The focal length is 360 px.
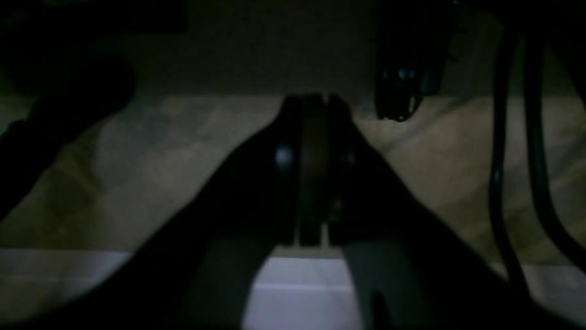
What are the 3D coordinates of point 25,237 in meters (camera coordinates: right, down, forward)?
(-0.746, 0.200, 1.032)

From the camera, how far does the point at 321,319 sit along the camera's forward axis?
2.922 ft

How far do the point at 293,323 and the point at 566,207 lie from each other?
697 mm

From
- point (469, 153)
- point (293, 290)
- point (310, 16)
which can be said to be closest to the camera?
point (310, 16)

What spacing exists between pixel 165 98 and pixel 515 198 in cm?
79.7

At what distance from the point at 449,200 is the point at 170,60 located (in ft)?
2.148

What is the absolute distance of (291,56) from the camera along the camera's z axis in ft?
2.012

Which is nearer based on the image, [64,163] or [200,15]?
[200,15]

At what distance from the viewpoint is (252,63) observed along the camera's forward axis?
0.629m

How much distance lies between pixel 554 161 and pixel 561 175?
46mm

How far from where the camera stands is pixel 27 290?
980 millimetres

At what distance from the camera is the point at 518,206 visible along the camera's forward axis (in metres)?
0.825

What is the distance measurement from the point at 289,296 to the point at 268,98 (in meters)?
0.512

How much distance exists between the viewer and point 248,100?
2.227 feet

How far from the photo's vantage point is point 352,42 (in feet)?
1.930

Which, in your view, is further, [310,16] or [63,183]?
[63,183]

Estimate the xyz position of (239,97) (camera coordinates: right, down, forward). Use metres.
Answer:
(-0.102, -0.129, 0.676)

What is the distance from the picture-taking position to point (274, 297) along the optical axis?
3.002 feet

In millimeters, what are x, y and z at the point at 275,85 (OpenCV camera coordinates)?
(-33, -147, 655)

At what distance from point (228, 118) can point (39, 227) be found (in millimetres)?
675

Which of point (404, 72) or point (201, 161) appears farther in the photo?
point (201, 161)

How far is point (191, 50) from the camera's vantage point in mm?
623

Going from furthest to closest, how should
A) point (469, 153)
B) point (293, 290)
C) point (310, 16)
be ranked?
point (293, 290) → point (469, 153) → point (310, 16)
